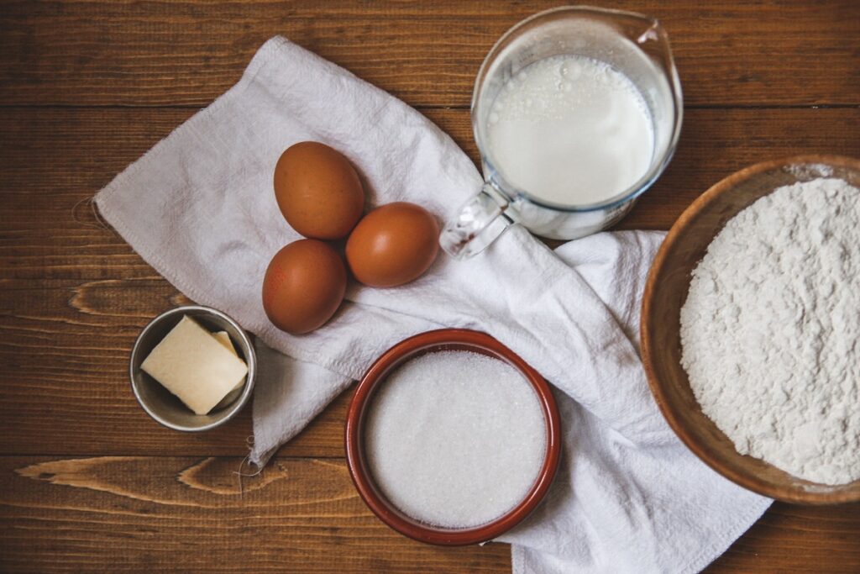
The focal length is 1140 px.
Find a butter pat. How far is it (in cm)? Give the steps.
Pixel: (195, 365)
Opposite edges: (157, 344), (233, 388)
Apparent size = √((233 - 157)² + (388 - 344)²) = 88 px
Physical size ≈ 4.7 cm
Depth = focal length × physical size / apparent size = 1140 × 4.7 / 88 = 60.9 cm
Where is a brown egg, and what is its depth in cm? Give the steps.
Pixel: (318, 191)
Opposite edges: (291, 145), (346, 236)
Apparent size = √((346 - 291)² + (236 - 145)²) = 106 px
Physical size ≈ 5.6 cm
Depth = focal length × physical size / apparent size = 1140 × 5.6 / 106 = 60.2 cm
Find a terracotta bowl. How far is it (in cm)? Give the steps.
Pixel: (366, 399)
Opposite edges: (433, 330), (459, 544)
Apparent size = √((459 - 433)² + (544 - 330)²) = 216 px
Physical size ≈ 11.5 cm
Depth = focal length × physical size / apparent size = 1140 × 11.5 / 216 = 60.7 cm
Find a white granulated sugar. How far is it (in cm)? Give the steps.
Pixel: (456, 439)
Opposite edges: (364, 439), (545, 439)
Apparent size = 545 - 364 = 181 px
Physical size ≈ 9.9 cm
Depth = focal length × physical size / apparent size = 1140 × 9.9 / 181 = 62.4 cm
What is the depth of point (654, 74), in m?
0.59
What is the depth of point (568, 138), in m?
0.59
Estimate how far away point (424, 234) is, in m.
0.61
